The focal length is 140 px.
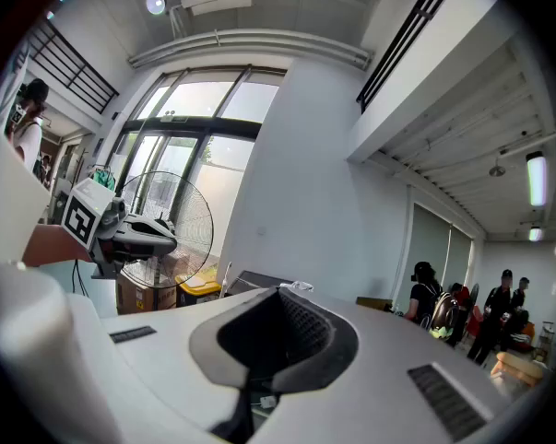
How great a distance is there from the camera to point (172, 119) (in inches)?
65.18

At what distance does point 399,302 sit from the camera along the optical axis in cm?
152.5

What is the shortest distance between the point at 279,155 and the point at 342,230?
1125 mm

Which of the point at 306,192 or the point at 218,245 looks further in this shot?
the point at 218,245

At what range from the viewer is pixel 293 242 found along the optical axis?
146.2cm

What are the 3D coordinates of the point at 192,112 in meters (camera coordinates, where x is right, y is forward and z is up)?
(-1.419, 1.713, 1.781)

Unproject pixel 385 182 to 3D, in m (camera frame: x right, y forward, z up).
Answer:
(1.451, 1.545, 0.525)

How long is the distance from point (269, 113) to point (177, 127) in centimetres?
151.6

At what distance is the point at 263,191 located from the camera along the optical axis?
147.3cm

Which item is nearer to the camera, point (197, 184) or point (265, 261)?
point (265, 261)

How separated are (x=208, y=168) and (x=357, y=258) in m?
2.261

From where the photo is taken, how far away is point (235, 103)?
176.8 centimetres

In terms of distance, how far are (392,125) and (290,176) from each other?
1103mm

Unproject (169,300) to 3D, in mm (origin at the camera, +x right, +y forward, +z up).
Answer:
(-1120, 1114, -814)

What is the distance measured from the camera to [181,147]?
5.755 feet

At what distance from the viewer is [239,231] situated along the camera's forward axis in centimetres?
144.2

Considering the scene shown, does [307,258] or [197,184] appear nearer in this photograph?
[307,258]

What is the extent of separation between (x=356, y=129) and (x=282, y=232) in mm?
1500

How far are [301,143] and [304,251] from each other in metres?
1.262

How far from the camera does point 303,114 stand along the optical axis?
1541 millimetres

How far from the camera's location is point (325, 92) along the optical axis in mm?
1583
